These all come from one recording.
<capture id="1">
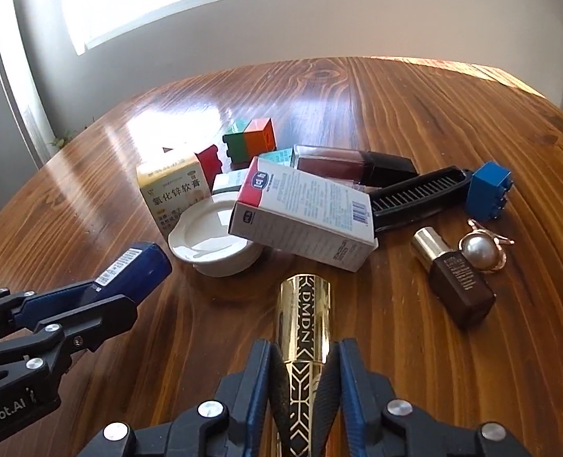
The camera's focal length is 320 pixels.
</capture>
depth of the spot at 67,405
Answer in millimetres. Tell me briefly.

Around 134mm.

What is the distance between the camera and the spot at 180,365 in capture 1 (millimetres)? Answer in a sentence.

I'd estimate 148mm.

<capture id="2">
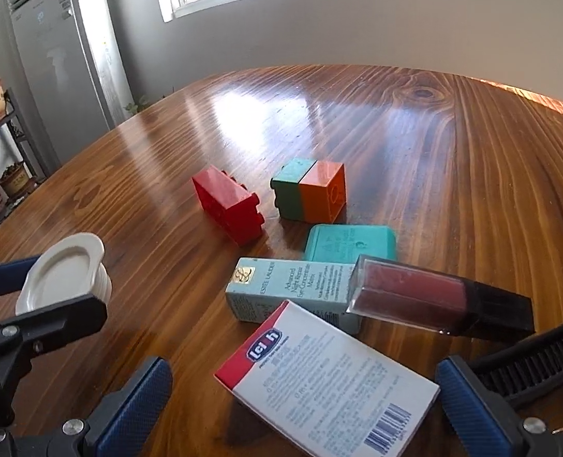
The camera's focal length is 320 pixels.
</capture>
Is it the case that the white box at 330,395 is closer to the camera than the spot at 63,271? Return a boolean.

true

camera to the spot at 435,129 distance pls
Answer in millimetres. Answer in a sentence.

Its depth is about 306mm.

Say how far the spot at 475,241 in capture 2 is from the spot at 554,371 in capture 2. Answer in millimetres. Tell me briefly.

roughly 100mm

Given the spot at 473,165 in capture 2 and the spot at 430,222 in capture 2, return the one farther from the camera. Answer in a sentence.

I'd go with the spot at 473,165 in capture 2.

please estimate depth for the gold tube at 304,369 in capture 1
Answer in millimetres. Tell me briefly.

Roughly 100mm.

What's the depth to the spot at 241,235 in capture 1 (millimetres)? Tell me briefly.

Around 169mm.

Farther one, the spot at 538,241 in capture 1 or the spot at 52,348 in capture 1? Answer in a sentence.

I'd go with the spot at 538,241 in capture 1.

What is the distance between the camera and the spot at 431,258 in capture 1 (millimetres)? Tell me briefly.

155mm.

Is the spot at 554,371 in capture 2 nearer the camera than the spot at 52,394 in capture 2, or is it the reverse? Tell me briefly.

Looks like the spot at 554,371 in capture 2.

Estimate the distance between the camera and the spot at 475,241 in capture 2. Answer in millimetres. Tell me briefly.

174mm from the camera.

